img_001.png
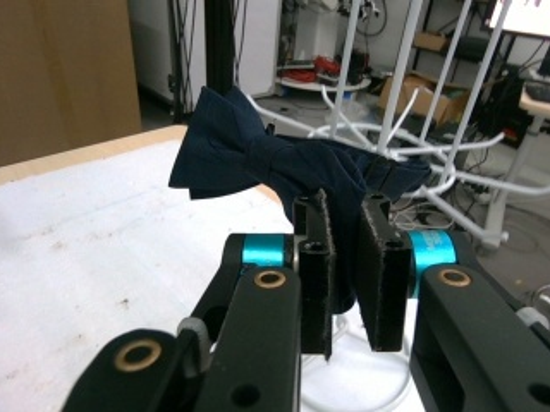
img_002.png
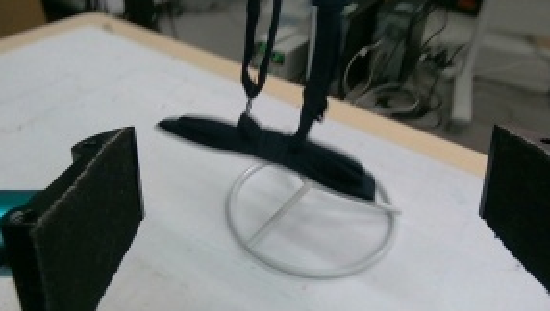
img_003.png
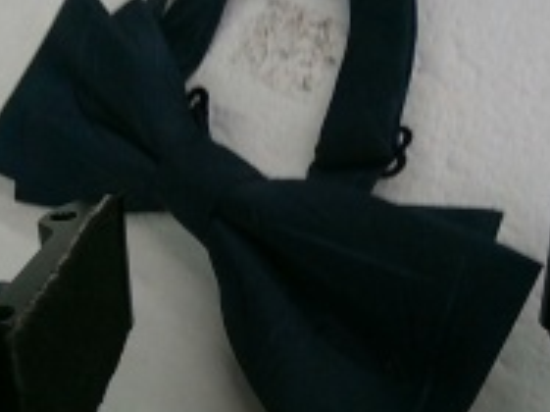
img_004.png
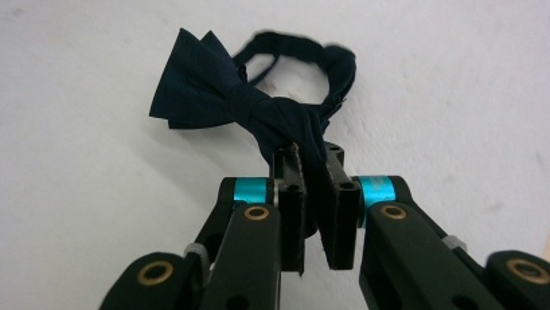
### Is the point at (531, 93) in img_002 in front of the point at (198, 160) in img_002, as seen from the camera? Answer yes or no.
No

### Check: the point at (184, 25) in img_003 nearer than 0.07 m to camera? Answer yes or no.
No

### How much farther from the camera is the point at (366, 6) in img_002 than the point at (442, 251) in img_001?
1.52 m

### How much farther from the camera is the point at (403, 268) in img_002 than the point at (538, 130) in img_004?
0.14 m

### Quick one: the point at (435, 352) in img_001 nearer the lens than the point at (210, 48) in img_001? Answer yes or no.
Yes

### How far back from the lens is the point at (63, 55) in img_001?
1.78 m

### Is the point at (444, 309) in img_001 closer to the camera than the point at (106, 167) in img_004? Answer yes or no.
Yes

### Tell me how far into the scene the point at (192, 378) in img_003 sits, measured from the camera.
0.12 m

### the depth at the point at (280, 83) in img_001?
2.99 m

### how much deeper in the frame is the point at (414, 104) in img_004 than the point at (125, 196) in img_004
0.02 m

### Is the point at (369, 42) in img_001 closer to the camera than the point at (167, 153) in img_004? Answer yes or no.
No

